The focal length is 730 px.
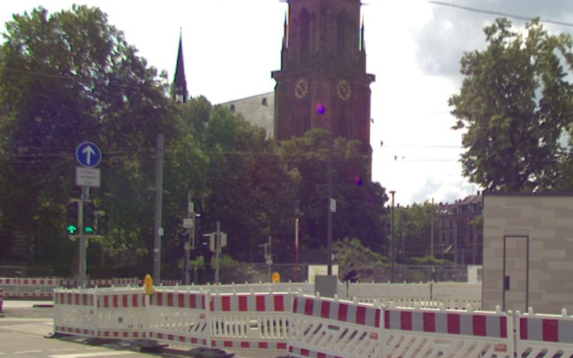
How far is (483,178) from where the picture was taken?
175 feet

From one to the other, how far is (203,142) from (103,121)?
12.6 metres

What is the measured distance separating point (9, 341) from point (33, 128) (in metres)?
41.1

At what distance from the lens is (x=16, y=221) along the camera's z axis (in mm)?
54398

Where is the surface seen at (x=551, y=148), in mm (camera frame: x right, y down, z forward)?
(18169, -2100, 48696)

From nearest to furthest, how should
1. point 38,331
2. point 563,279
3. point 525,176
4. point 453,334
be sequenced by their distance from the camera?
point 453,334 → point 563,279 → point 38,331 → point 525,176

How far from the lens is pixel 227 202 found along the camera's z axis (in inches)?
2733

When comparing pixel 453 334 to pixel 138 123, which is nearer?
pixel 453 334

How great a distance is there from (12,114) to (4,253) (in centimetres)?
1533

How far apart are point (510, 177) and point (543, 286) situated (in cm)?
3952

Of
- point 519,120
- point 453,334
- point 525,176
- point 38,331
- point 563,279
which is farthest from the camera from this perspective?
point 525,176

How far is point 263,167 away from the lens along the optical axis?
66051 millimetres

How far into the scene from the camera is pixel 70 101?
5419 cm

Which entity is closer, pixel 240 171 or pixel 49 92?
pixel 49 92

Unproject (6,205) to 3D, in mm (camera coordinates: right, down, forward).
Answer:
(-19076, 1913, 54134)

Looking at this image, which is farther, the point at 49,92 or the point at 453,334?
the point at 49,92

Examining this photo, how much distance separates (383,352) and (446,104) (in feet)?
150

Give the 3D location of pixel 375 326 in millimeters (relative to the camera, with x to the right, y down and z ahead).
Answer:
(1217, 1951, 9832)

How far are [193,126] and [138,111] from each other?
11.1 m

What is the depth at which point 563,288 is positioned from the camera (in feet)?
40.1

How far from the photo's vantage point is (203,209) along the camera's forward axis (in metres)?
70.1

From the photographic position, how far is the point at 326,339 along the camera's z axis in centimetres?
1722

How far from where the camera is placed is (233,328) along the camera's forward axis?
1950 cm
